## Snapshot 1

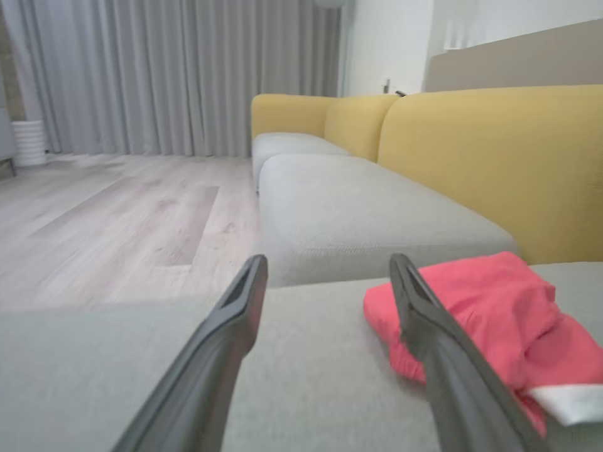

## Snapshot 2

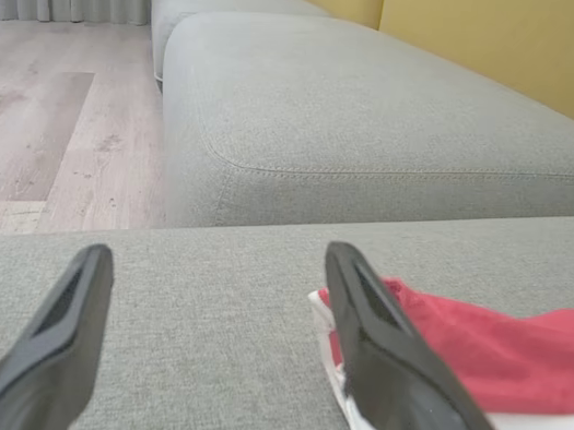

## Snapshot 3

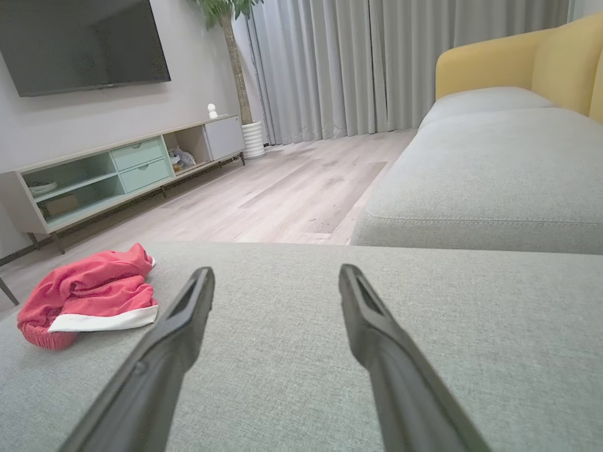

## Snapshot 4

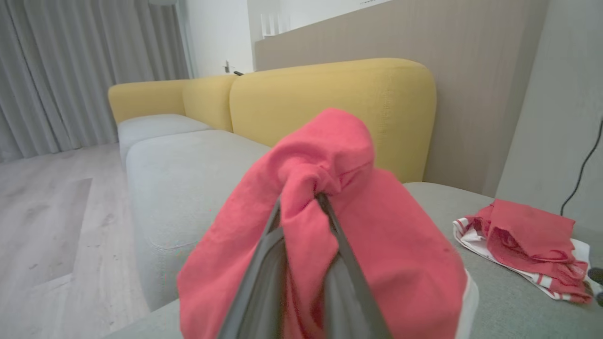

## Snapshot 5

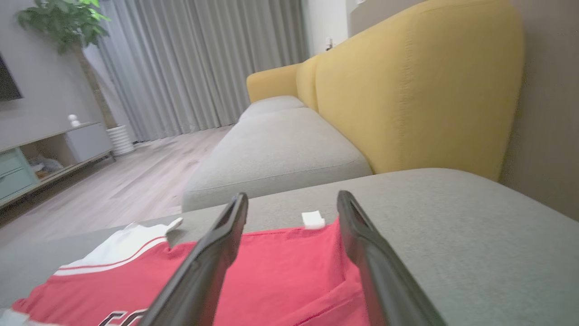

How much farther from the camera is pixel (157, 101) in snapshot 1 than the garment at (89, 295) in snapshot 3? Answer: 2.88 m
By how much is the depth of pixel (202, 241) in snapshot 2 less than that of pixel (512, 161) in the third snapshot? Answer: 0.35 m
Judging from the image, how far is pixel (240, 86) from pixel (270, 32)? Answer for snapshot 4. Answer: 0.59 m
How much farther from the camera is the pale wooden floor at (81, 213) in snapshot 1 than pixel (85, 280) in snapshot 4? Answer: 0.87 m
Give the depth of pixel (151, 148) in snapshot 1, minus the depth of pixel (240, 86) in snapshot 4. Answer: 2.05 m
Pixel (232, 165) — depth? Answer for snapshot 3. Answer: 3.28 m
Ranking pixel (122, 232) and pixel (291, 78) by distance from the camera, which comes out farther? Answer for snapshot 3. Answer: pixel (291, 78)
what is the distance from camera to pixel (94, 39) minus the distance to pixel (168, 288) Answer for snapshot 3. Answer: 1.65 m
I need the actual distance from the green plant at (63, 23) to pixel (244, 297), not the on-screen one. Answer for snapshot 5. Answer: 3.43 m
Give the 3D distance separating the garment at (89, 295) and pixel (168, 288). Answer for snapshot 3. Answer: 0.09 m
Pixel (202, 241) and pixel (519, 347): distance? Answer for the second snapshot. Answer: 0.18 m
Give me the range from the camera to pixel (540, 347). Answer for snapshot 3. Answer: 0.22 m
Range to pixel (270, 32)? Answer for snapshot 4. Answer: 1.59 m
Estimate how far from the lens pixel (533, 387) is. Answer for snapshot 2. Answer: 0.19 m
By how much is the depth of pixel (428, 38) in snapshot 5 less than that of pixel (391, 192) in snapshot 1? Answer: 0.40 m
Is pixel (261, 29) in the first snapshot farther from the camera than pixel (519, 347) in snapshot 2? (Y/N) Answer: Y
